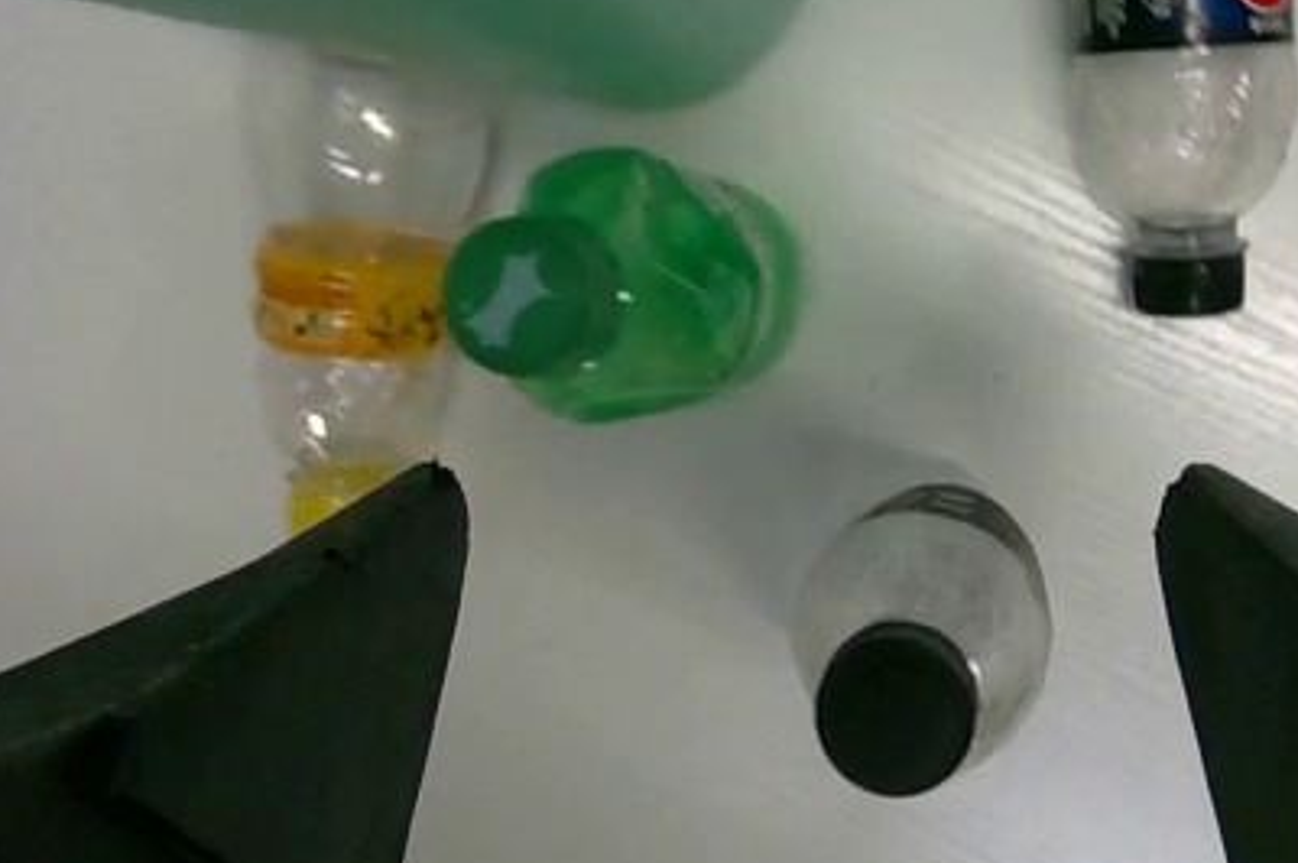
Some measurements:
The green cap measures 31 millimetres across.
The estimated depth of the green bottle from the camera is 251 millimetres.
